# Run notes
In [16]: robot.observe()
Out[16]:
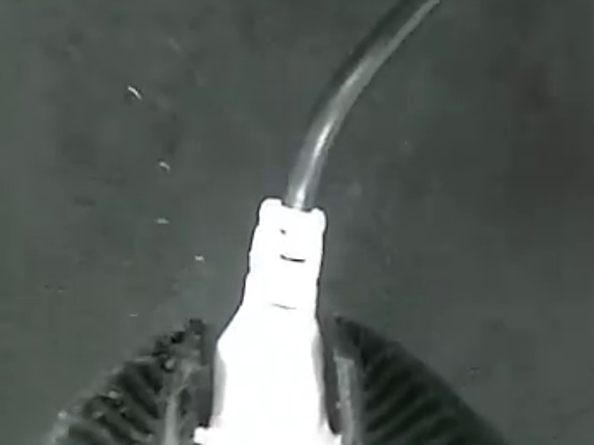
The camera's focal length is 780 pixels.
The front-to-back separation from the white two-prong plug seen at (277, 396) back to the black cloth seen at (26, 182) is 0.074 meters.
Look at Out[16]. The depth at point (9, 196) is 0.196 meters.
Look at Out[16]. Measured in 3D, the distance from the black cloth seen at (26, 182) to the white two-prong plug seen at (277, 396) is 0.104 meters.
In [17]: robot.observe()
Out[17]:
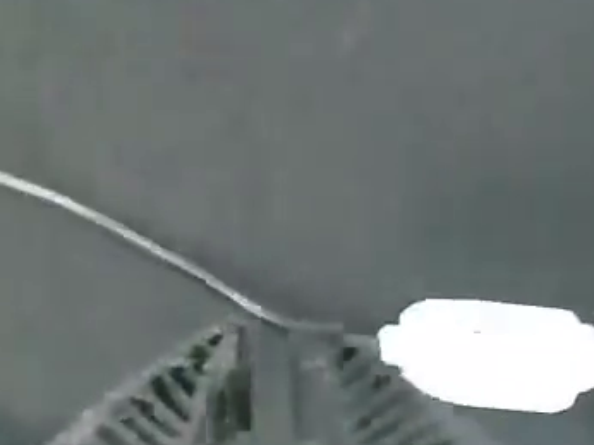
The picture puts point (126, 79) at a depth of 0.251 meters.
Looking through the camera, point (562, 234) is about 0.251 meters away.
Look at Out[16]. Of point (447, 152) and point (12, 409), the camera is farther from point (12, 409).
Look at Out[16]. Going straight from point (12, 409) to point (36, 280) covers 0.045 meters.
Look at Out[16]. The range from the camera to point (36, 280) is 0.207 meters.
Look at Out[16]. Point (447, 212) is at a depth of 0.191 meters.
